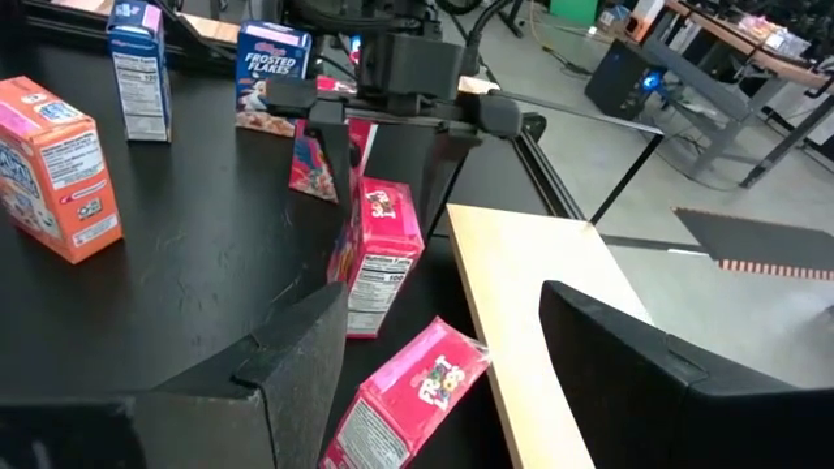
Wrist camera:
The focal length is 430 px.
Considering only the vertical axis of the image, is the red cereal box at pixel (x=310, y=180) down or up from the pink box at pixel (x=409, y=395)? Answer in JSON.
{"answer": "up"}
To end up at the red cereal box at pixel (x=310, y=180), should the orange box at pixel (x=56, y=188) be nudged left or right? Answer in JSON.
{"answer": "right"}
When the pink box at pixel (x=409, y=395) is moved to the orange box at pixel (x=56, y=188), does it go right or left in the photo? Answer in JSON.
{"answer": "left"}
